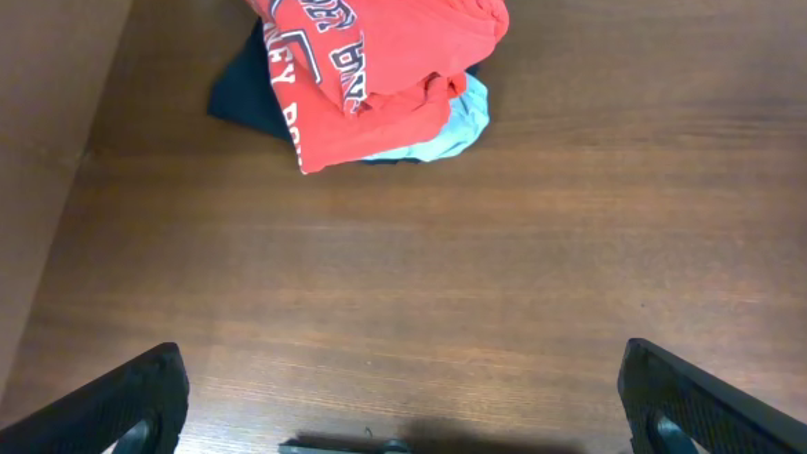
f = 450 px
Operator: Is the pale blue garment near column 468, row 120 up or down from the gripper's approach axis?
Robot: down
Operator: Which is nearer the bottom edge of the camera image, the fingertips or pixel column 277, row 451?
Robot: pixel column 277, row 451
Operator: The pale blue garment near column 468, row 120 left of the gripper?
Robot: no
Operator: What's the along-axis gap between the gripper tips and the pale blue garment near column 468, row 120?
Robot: 16.1 inches
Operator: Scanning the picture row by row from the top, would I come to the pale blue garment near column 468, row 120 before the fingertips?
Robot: yes
